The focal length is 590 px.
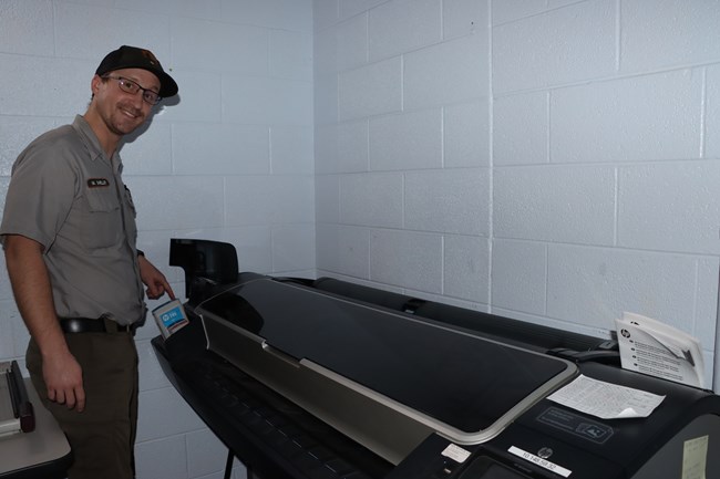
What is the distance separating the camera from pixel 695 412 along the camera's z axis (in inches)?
39.9

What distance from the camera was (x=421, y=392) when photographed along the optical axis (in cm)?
119

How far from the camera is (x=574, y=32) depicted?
1.63m

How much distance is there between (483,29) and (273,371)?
1.25 metres

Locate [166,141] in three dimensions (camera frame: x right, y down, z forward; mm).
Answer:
(-798, -407, 2424)

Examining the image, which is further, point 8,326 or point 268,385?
point 8,326

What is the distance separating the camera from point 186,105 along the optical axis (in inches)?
96.7

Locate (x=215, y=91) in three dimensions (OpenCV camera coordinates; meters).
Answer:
(-0.62, -0.64, 2.52)

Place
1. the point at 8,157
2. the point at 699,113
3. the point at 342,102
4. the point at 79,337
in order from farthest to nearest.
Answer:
the point at 342,102
the point at 8,157
the point at 79,337
the point at 699,113

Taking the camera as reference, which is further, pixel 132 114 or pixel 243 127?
pixel 243 127

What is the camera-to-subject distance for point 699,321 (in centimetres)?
140

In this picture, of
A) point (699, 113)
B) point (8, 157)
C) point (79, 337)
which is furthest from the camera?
point (8, 157)

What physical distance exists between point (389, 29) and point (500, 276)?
3.52ft

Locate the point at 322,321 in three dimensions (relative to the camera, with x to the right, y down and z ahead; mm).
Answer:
(-106, 235, 1681)

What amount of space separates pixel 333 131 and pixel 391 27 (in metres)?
0.56

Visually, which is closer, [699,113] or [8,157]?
[699,113]

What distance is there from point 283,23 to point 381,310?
62.5 inches

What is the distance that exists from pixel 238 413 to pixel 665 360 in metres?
0.97

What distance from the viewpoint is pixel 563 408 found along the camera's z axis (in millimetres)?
1055

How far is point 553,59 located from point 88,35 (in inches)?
66.9

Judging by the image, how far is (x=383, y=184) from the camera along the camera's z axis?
2365 mm

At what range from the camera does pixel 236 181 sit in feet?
8.55

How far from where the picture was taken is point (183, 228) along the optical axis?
97.6 inches
